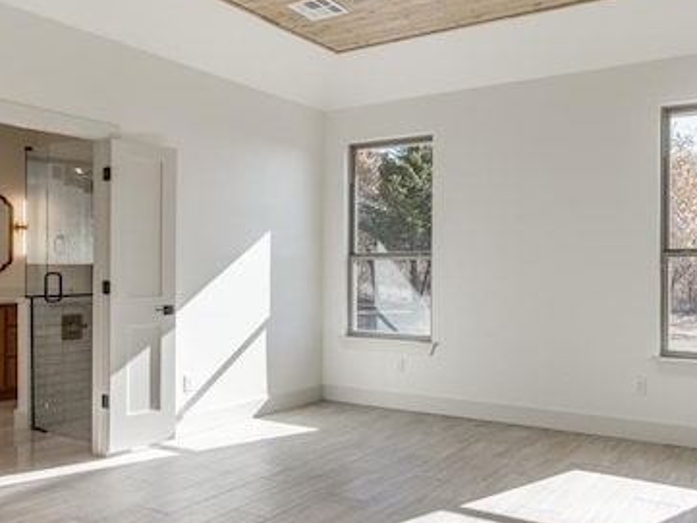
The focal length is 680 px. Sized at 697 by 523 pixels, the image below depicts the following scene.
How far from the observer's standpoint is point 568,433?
5661mm

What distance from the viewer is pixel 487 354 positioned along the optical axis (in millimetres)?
6147

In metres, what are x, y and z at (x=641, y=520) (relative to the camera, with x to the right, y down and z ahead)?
(1.60, 1.41, 3.74)

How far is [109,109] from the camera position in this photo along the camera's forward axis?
498 centimetres

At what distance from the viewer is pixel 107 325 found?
489 cm

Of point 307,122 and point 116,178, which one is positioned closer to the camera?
point 116,178

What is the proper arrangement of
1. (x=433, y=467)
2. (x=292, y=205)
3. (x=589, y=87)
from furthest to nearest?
(x=292, y=205) > (x=589, y=87) > (x=433, y=467)

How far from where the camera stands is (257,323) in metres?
6.31

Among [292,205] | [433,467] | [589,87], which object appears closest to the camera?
[433,467]

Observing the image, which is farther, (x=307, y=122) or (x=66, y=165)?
(x=307, y=122)

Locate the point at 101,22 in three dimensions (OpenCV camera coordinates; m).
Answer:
(-1.76, -1.70, 4.79)

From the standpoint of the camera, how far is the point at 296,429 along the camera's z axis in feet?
19.0

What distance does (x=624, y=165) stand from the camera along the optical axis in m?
5.51

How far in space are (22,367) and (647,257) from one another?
5.25 metres

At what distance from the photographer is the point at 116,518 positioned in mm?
3685

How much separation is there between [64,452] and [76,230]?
1.95m

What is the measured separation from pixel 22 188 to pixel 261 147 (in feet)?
9.72

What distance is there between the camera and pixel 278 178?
6.57m

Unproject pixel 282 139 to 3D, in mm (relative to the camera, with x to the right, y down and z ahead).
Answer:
(-644, -1189, 6621)

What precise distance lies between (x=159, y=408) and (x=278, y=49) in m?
3.21

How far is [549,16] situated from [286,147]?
106 inches

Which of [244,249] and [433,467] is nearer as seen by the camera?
[433,467]

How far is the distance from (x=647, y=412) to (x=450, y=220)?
7.60 ft
